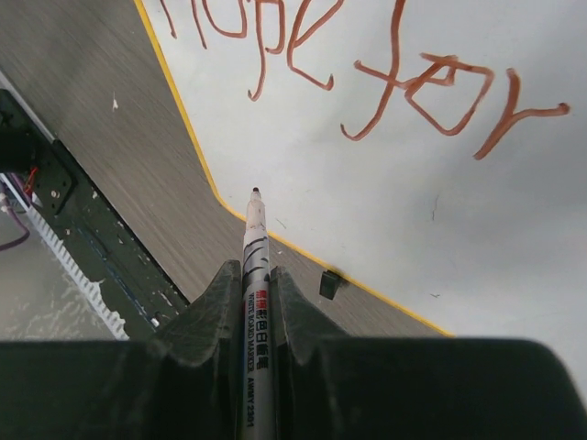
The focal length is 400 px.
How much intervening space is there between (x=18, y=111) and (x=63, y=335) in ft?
1.061

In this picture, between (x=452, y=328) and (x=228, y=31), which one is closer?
(x=228, y=31)

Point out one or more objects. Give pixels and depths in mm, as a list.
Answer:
- white whiteboard marker (252,220): 162 mm

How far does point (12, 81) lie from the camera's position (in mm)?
536

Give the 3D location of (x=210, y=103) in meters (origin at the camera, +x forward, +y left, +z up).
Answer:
(0.268, 0.057, 0.080)

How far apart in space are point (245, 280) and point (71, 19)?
19.95 inches

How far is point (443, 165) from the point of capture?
0.624 ft

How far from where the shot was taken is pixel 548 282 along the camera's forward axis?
0.214 m

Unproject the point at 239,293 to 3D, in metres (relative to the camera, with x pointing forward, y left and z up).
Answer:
(0.116, 0.016, -0.022)

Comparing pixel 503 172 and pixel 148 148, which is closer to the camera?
pixel 503 172

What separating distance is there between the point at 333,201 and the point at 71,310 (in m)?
0.453

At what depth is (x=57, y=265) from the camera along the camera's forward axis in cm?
53.5

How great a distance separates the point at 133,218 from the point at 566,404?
48.7 centimetres

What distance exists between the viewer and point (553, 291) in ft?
0.709

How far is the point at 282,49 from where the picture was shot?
19.2cm

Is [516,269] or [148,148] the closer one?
[516,269]

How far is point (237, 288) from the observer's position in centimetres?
11.6

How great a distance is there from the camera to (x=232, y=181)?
34.7 centimetres
